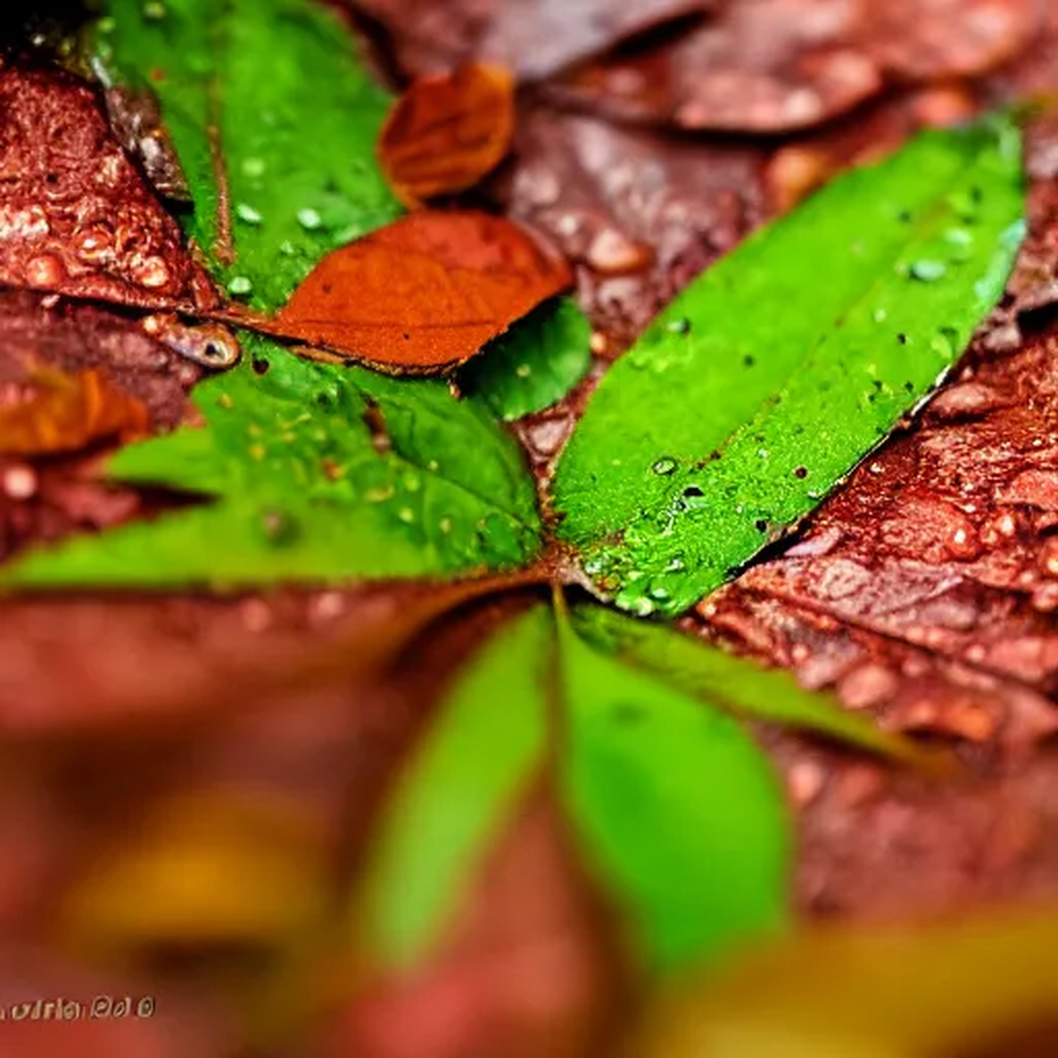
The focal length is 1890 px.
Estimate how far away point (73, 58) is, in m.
0.169
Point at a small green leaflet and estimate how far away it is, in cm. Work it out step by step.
Location: (790, 366)
Opposite edges: (583, 565), (1017, 139)
Apparent span = √((1017 − 583)² + (565 − 139)²) = 608 px
Real span ≈ 5.2 cm
Depth = focal length × real span / apparent span = 1890 × 5.2 / 608 = 16.2 cm
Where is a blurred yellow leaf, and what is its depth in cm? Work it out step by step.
Location: (203, 879)
Opposite edges: (67, 912), (323, 850)
Apparent span = √((323 − 67)² + (912 − 850)²) = 263 px
Real span ≈ 1.8 cm
Depth = focal length × real span / apparent span = 1890 × 1.8 / 263 = 12.9 cm
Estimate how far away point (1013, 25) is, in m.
0.194
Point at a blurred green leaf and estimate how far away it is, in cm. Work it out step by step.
Location: (672, 811)
Opposite edges: (565, 625), (738, 939)
Apparent span = √((738 − 565)² + (939 − 625)²) = 359 px
Real span ≈ 2.5 cm
Depth = focal length × real span / apparent span = 1890 × 2.5 / 359 = 13.2 cm
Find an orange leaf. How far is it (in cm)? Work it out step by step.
Location: (420, 290)
Opposite edges: (259, 327), (561, 261)
Apparent span = √((561 − 259)² + (327 − 261)²) = 309 px
Real span ≈ 2.6 cm
Depth = focal length × real span / apparent span = 1890 × 2.6 / 309 = 15.9 cm
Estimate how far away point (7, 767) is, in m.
0.131
